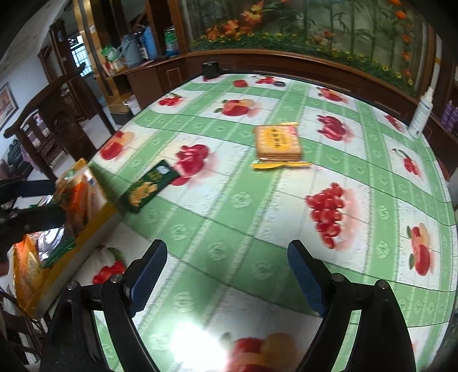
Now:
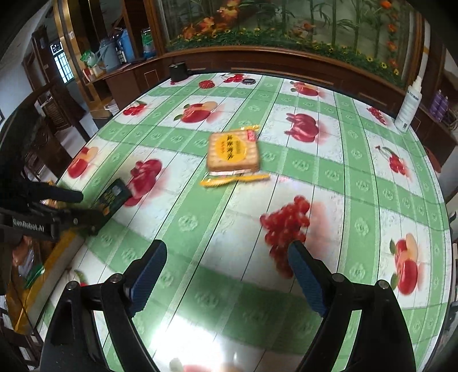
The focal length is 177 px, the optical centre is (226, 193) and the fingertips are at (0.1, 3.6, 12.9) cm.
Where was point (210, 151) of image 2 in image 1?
[258, 140]
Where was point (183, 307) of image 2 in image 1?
[238, 278]
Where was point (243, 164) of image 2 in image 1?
[288, 153]
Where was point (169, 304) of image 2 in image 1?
[224, 275]
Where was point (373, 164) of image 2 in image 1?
[391, 163]
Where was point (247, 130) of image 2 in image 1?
[288, 126]
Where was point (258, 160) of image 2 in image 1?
[300, 151]
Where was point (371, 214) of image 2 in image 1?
[390, 203]
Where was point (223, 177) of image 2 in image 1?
[272, 162]
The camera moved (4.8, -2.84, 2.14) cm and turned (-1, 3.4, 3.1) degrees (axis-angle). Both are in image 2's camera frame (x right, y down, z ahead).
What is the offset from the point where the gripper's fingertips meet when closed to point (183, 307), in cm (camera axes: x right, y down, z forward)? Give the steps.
In image 1: (238, 278)
Lens distortion: too large to triangulate
Estimated depth: about 14.0 cm
Right of the camera: about -4.2 cm
Down from the camera: about 10.9 cm
From the fingertips = (right, down, depth) - fingertips = (-4.2, 10.9, 14.0) - (0.1, 3.6, 12.9) = (-4.3, 7.3, 1.1) cm
Between the fingers? no
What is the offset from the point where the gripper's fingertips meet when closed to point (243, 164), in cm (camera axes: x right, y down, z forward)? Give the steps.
In image 1: (288, 153)
Lens distortion: too large to triangulate
Estimated depth: about 20.6 cm
Right of the camera = (x - centre x) * depth / focal length = (243 - 226) * 20.6 / 177 = 2.0 cm
Down from the camera = (y - centre y) * depth / focal length = (164 - 193) * 20.6 / 177 = -3.4 cm
From the fingertips = (right, down, depth) - fingertips = (2.0, -3.4, 20.6) - (0.1, 3.6, 12.9) = (1.9, -7.0, 7.7) cm
Between the fingers? no
